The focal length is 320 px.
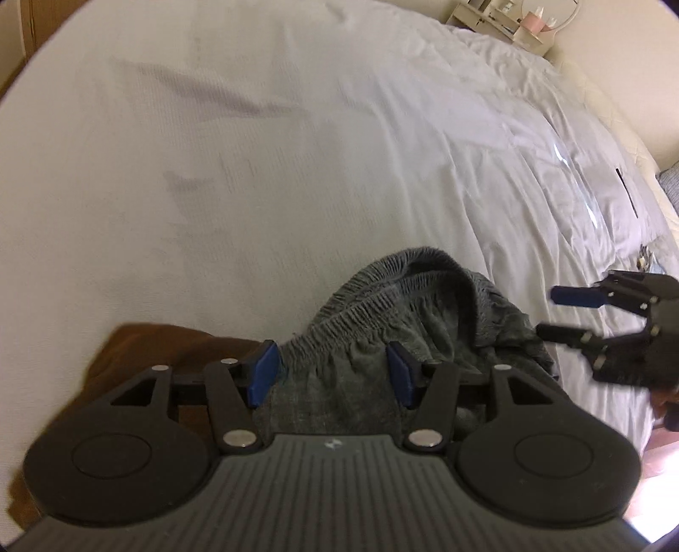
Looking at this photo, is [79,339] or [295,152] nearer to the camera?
[79,339]

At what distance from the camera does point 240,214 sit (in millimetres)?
228

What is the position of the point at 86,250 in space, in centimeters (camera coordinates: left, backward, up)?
(17.4, -17.2, 1.5)

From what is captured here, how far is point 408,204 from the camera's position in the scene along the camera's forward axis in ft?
0.96

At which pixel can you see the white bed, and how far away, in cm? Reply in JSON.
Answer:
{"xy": [296, 148], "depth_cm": 26.9}

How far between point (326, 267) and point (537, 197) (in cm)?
46.5

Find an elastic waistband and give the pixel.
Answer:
(375, 305)

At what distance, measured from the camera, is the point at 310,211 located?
24.8cm

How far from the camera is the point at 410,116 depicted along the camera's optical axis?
0.37 metres

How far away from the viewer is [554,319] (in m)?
0.33

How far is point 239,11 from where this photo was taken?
15.82 inches

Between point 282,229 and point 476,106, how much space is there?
554mm

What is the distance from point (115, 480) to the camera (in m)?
0.04

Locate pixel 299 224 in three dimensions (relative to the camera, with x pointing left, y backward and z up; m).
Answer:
(0.026, -0.240, 0.036)

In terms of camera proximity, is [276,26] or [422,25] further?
[422,25]

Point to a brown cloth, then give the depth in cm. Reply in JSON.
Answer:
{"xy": [169, 352], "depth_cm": 15.0}

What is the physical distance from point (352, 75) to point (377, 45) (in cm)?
25.2

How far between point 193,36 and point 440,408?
497mm

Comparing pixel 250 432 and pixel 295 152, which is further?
pixel 295 152

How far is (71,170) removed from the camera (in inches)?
7.45
